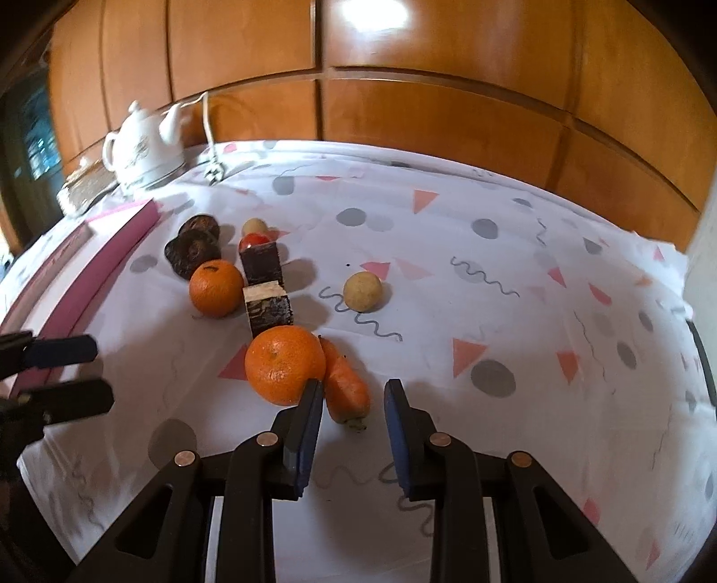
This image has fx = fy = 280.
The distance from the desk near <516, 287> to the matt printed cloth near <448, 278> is 0.064 metres.
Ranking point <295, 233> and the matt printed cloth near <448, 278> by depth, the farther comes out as point <295, 233>.
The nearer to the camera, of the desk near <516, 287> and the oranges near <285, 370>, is the oranges.
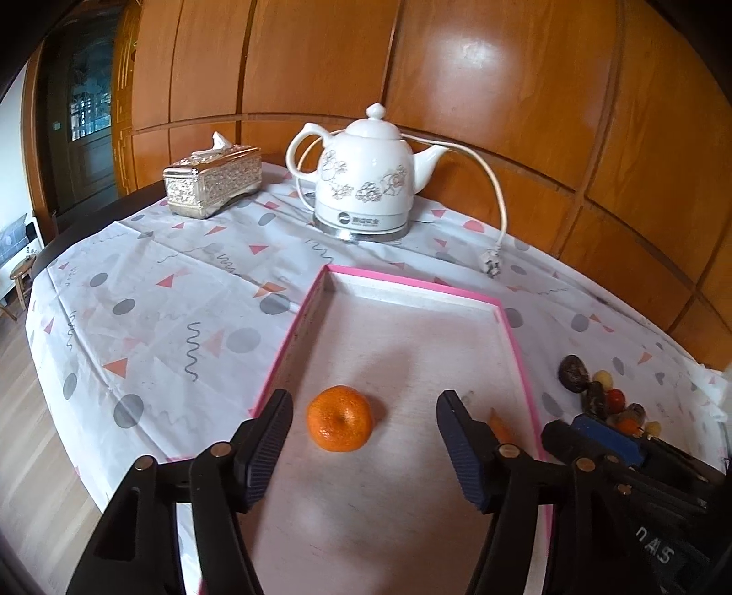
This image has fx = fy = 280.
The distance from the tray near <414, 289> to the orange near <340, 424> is 0.170 metres.
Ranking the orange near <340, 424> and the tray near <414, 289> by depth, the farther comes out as the tray.
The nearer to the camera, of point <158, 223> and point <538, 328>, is point <538, 328>.
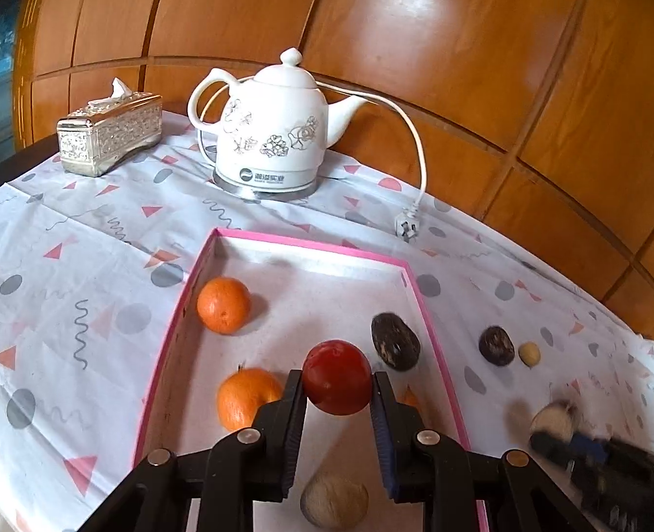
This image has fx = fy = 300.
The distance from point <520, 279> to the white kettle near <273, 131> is 0.432 metres.
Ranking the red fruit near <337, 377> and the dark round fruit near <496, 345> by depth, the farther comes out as the dark round fruit.
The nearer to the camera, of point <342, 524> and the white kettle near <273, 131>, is point <342, 524>.
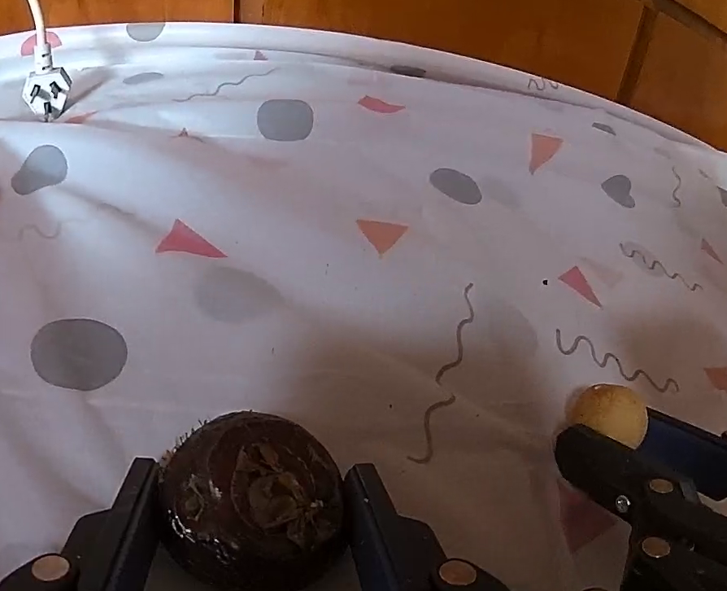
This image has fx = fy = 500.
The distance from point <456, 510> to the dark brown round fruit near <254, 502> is 0.060 metres.
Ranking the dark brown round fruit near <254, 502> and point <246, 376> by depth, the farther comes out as point <246, 376>.
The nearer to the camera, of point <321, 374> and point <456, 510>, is point <456, 510>.
